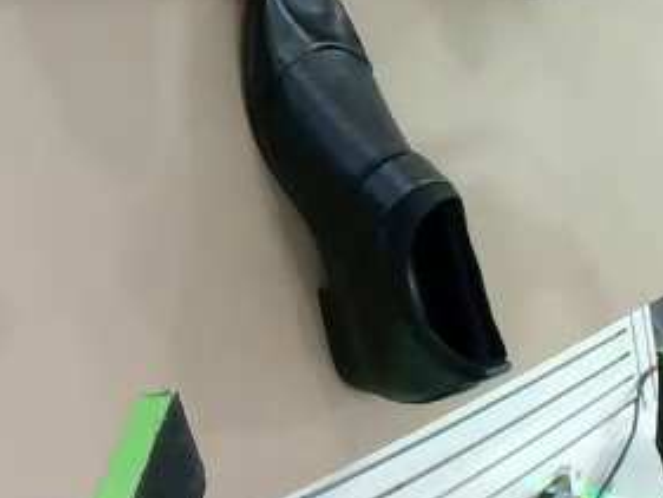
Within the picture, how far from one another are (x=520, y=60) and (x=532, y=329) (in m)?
0.215

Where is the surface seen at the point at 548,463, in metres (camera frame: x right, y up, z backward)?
(0.230, -0.236, -0.891)

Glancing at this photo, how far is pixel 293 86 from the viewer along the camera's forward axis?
0.465m

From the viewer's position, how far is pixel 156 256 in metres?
0.449

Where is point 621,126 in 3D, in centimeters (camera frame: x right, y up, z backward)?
(26.9, 11.1, -76.1)

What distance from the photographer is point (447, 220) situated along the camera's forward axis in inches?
18.74

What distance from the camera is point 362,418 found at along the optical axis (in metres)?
0.541

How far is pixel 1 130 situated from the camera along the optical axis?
0.394 meters

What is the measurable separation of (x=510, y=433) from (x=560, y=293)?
22.8cm

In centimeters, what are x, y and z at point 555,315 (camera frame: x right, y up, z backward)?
(18.0, -5.6, -68.0)

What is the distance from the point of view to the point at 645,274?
0.781 metres

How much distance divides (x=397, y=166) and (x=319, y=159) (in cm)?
4.3

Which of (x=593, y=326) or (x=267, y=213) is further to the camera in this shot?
(x=593, y=326)

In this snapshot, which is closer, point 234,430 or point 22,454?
point 22,454

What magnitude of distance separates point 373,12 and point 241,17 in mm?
109

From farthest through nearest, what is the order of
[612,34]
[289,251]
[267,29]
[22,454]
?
1. [612,34]
2. [289,251]
3. [267,29]
4. [22,454]

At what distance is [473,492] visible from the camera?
0.813 metres

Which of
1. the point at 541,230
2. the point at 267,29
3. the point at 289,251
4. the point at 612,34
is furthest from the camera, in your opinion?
the point at 612,34

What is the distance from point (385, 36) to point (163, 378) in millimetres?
271

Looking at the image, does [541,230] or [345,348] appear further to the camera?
[541,230]

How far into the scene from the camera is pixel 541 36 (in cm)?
68.4

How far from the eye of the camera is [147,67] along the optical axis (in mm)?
448

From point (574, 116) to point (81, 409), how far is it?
485 mm
